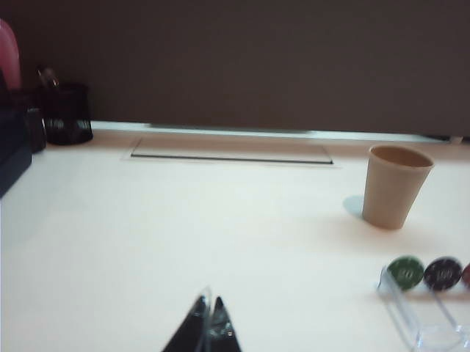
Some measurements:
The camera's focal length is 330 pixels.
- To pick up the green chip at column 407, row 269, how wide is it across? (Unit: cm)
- 2.9 cm
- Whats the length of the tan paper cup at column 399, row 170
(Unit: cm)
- 10.8 cm
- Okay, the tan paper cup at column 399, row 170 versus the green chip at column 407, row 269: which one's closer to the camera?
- the green chip
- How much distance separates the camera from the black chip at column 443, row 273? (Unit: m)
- 0.330 m
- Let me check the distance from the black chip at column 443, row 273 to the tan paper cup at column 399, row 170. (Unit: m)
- 0.119 m
